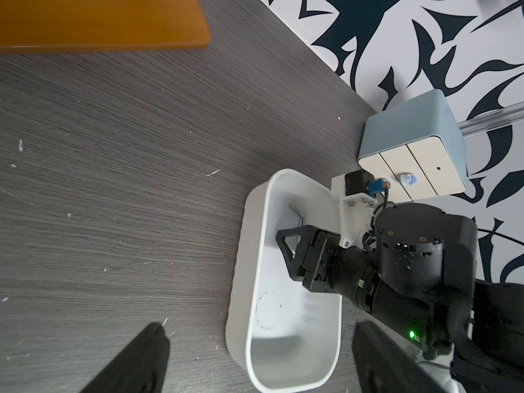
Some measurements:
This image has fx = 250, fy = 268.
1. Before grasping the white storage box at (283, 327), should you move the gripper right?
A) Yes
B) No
A) Yes
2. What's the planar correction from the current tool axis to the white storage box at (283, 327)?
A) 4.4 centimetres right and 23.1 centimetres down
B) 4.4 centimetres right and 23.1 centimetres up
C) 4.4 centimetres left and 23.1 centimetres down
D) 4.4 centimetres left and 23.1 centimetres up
A) 4.4 centimetres right and 23.1 centimetres down
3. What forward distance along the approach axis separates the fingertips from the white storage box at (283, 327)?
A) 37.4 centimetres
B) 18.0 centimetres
B) 18.0 centimetres
